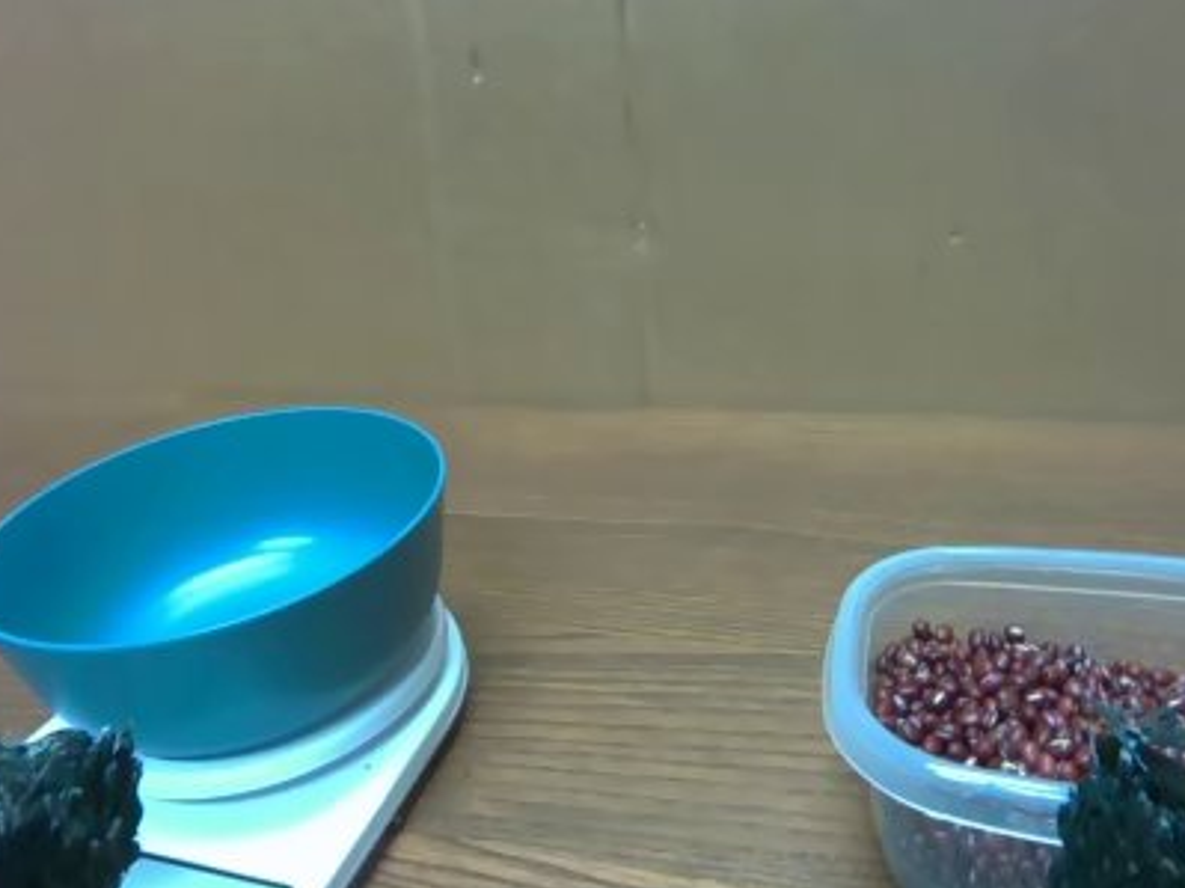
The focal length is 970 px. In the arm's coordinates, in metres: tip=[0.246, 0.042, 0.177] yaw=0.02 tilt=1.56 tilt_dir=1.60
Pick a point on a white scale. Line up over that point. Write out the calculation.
White scale: at (268, 821)
Spot straight below the gripper: below the picture
Gap right in the picture: about -0.129 m
Gap up in the picture: about 0.160 m
Picture right, in the arm's axes = (cos(yaw), sin(yaw)) = (cos(0.02), sin(0.02)) = (1.000, 0.020)
Picture up, in the arm's axes = (-sin(yaw), cos(yaw)) = (-0.020, 1.000)
Move = gap right * picture right + gap up * picture up = -0.129 * (1.000, 0.020) + 0.160 * (-0.020, 1.000) = (-0.132, 0.157) m
Target = tip + move = (0.246, 0.042) + (-0.132, 0.157) = (0.114, 0.199) m
Length of the move = sqrt((-0.132)^2 + 0.157^2) = 0.205 m
Lined up before moving (within 0.02 m)? 0.205 >= 0.02, so no
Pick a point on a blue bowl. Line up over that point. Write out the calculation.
Blue bowl: at (200, 592)
Spot straight below the gripper: below the picture
Gap right in the picture: about -0.191 m
Gap up in the picture: about 0.268 m
Picture right, in the arm's axes = (cos(yaw), sin(yaw)) = (cos(0.02), sin(0.02)) = (1.000, 0.020)
Picture up, in the arm's axes = (-sin(yaw), cos(yaw)) = (-0.020, 1.000)
Move = gap right * picture right + gap up * picture up = -0.191 * (1.000, 0.020) + 0.268 * (-0.020, 1.000) = (-0.196, 0.264) m
Target = tip + move = (0.246, 0.042) + (-0.196, 0.264) = (0.050, 0.306) m
Length of the move = sqrt((-0.196)^2 + 0.264^2) = 0.329 m
Lined up before moving (within 0.02 m)? 0.329 >= 0.02, so no
